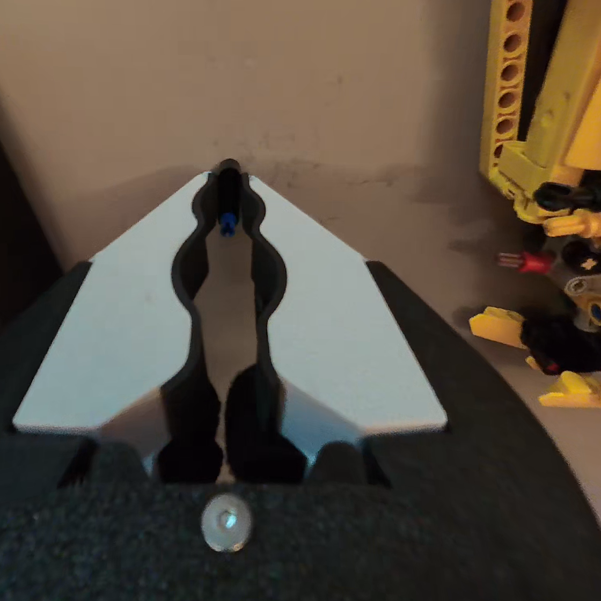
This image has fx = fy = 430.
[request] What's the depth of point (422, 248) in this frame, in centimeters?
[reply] 17.2
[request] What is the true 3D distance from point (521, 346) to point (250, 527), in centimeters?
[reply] 16.8
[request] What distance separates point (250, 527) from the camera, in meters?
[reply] 0.055
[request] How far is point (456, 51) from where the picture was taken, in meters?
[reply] 0.126
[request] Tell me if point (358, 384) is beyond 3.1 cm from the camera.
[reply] Yes.
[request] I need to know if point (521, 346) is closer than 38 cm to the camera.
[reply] Yes.
